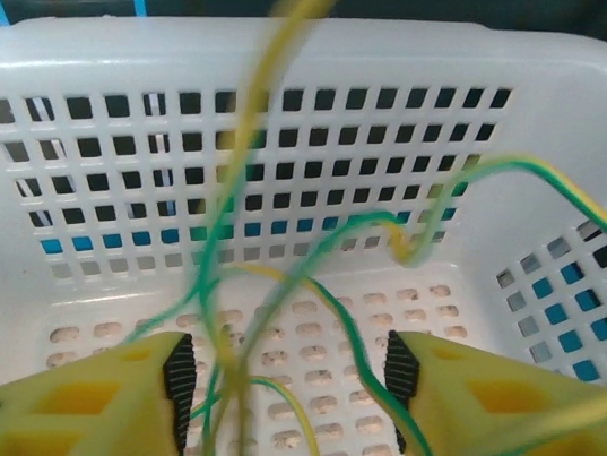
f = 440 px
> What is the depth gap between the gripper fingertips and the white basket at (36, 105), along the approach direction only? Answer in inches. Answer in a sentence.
Moving straight along its axis, the tool tip reaches the level of the white basket at (36, 105) after 2.0in.
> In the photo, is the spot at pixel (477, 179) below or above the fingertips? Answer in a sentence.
In the photo, the spot at pixel (477, 179) is above the fingertips.
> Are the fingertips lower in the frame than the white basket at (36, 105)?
Yes.
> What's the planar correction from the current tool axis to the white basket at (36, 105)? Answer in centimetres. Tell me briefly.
Shift 7.0cm left and 3.9cm up.
